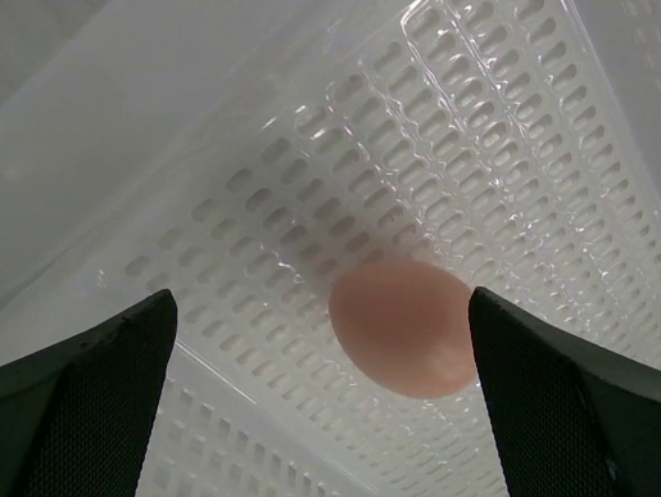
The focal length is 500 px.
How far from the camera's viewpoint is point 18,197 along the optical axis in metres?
0.15

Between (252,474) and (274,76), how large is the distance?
0.502 feet

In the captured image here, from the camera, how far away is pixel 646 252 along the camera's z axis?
0.22 metres

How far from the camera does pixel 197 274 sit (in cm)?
17.4

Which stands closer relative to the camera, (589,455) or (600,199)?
(589,455)

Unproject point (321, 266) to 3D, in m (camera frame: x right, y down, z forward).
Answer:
(-0.004, 0.006, 0.183)

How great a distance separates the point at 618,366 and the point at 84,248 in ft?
0.50

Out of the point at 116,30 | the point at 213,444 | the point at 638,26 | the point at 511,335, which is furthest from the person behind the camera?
the point at 213,444

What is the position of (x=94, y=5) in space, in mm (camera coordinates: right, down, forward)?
(-66, -67, 134)

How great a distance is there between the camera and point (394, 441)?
23.4 cm

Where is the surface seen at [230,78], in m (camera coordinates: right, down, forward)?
(-0.031, -0.052, 0.149)

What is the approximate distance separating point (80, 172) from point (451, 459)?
0.698ft

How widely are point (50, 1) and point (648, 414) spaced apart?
16.1cm

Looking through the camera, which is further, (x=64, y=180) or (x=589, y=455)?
(x=64, y=180)

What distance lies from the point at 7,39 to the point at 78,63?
1.8 cm

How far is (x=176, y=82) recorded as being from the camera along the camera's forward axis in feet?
0.48

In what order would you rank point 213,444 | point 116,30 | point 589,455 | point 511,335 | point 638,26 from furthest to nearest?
point 213,444
point 638,26
point 116,30
point 511,335
point 589,455

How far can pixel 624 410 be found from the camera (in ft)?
0.24

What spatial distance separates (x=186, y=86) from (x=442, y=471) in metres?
0.22

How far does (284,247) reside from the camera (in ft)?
0.58

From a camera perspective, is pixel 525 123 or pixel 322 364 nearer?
pixel 525 123

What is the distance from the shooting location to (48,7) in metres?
0.13

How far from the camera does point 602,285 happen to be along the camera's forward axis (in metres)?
0.22
